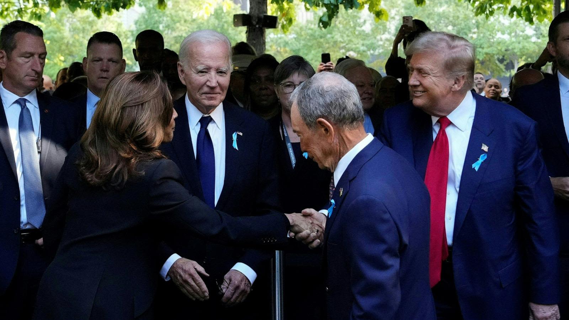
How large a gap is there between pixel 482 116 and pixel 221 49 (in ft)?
4.92

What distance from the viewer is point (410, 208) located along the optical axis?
2578 mm

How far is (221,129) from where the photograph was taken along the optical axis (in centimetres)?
374

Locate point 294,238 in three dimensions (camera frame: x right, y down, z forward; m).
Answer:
(0.06, 0.51, 4.19)

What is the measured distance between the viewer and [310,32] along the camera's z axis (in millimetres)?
31109

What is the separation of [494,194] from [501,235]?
0.23m

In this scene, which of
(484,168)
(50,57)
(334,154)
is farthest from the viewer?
(50,57)

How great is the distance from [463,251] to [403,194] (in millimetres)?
962

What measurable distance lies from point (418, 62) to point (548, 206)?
3.36 ft

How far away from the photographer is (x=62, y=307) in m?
2.77

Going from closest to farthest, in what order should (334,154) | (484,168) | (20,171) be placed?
(334,154), (484,168), (20,171)

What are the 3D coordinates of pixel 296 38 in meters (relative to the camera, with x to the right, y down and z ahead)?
(0.61, -5.98, 31.86)

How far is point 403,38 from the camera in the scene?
7.32 metres

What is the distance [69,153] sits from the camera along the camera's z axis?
3025 millimetres

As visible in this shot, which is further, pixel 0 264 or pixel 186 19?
pixel 186 19

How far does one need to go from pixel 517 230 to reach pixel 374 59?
122 feet

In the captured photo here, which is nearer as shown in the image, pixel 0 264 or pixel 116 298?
pixel 116 298

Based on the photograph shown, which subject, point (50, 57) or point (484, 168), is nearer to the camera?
point (484, 168)

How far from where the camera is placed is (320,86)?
8.83 ft

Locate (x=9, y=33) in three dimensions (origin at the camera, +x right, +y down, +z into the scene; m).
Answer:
(-1.86, -0.86, 4.38)

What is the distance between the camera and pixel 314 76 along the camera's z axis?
2771 mm

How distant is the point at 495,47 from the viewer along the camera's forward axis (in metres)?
28.2

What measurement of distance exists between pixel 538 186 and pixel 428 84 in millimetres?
781
